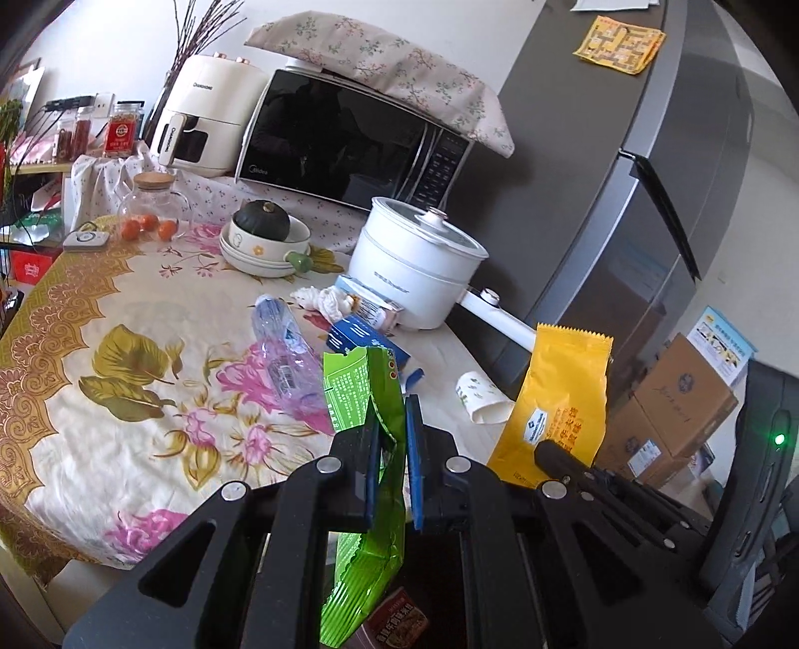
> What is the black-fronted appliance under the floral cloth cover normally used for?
It is normally used for heating up food.
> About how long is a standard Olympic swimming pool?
A standard Olympic swimming pool is 50 metres long.
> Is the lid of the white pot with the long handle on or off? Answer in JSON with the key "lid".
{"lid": "on"}
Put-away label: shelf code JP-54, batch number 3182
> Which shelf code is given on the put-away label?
JP-54
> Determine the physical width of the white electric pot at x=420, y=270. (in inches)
8.5 inches
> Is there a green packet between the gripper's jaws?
Yes, a shiny green packet is between the jaws.
